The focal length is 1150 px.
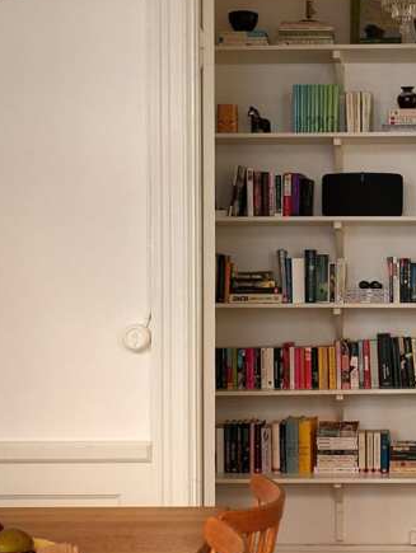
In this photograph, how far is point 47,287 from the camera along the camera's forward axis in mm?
3453

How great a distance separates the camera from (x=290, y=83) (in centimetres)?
521

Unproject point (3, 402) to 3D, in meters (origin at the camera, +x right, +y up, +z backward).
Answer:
(-0.60, -0.37, -3.48)

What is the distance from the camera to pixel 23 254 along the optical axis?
3460 millimetres

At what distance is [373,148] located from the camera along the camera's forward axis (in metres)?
5.14

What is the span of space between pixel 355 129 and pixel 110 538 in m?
3.04

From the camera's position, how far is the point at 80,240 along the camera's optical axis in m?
3.44

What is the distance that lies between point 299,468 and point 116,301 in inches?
77.1

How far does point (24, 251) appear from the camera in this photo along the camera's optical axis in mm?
3459

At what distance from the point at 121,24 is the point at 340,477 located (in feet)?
7.99

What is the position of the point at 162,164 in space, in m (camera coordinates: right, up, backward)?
(-0.13, 0.33, -3.39)

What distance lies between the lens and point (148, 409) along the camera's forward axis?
343 cm

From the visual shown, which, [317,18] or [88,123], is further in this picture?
[317,18]

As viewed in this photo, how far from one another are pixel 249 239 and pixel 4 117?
6.45 ft

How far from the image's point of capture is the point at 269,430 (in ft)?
16.8

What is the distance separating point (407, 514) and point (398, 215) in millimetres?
1349

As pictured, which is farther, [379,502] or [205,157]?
[379,502]

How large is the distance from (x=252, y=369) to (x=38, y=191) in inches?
74.1

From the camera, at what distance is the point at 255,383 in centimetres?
508

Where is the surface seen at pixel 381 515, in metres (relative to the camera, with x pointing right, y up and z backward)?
(0.78, -1.08, -5.15)

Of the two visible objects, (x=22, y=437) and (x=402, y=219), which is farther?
(x=402, y=219)
